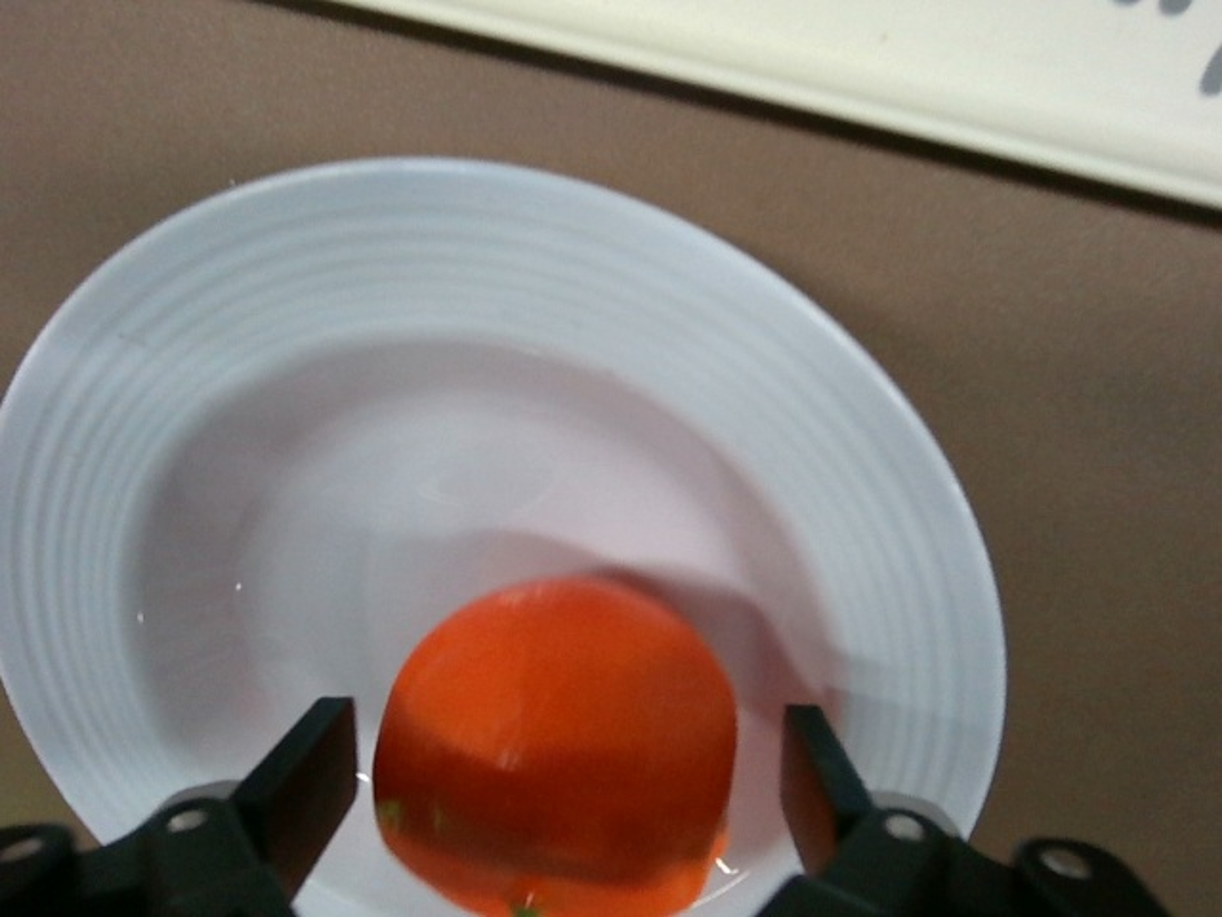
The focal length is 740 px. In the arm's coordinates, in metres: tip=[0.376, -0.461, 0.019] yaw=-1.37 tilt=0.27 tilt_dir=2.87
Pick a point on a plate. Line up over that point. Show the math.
Plate: pixel (478, 287)
Where the gripper would land: (570, 746)
Gap right in the picture ≈ -0.011 m
Gap up in the picture ≈ 0.100 m
Picture right, in the arm's axes = (cos(yaw), sin(yaw)) = (cos(-1.37), sin(-1.37)) = (0.199, -0.980)
Picture up, in the arm's axes = (-sin(yaw), cos(yaw)) = (0.980, 0.199)
Move = gap right × picture right + gap up × picture up = -0.011 × (0.199, -0.980) + 0.100 × (0.980, 0.199) = (0.096, 0.031) m
Target = tip + move = (0.376, -0.461) + (0.096, 0.031) = (0.472, -0.430) m
Length of the move = √(0.096² + 0.031²) = 0.101 m
Lined up before moving (within 0.02 m)? 0.101 ≥ 0.02, so no
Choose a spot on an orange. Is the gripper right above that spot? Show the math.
Orange: pixel (556, 736)
Where the gripper would land: (570, 746)
Gap right in the picture ≈ 0.003 m
Gap up in the picture ≈ 0.025 m
Picture right, in the arm's axes = (cos(yaw), sin(yaw)) = (cos(-1.37), sin(-1.37)) = (0.199, -0.980)
Picture up, in the arm's axes = (-sin(yaw), cos(yaw)) = (0.980, 0.199)
Move = gap right × picture right + gap up × picture up = 0.003 × (0.199, -0.980) + 0.025 × (0.980, 0.199) = (0.025, 0.002) m
Target = tip + move = (0.376, -0.461) + (0.025, 0.002) = (0.401, -0.459) m
Length of the move = √(0.025² + 0.002²) = 0.025 m
Lined up (within 0.02 m)? 0.025 ≥ 0.02, so no
